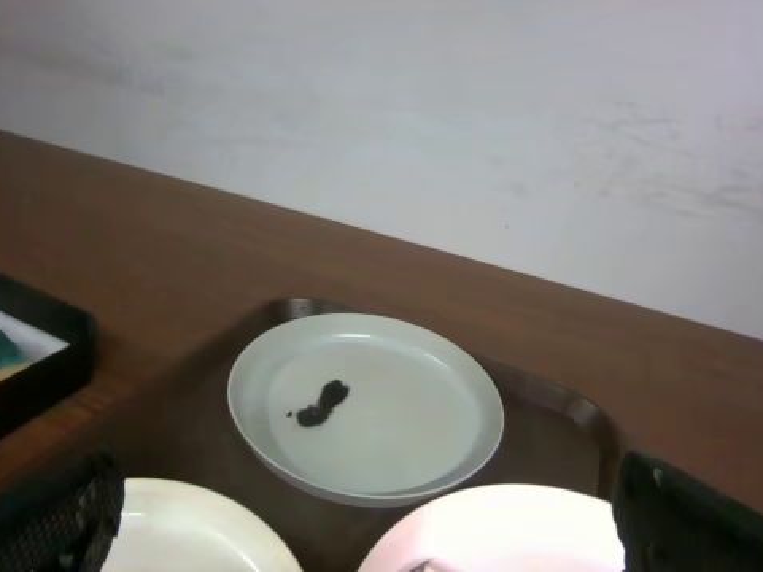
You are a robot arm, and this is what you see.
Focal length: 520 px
[INFO] the pale plate at (407,439) width estimate: 18.8 cm
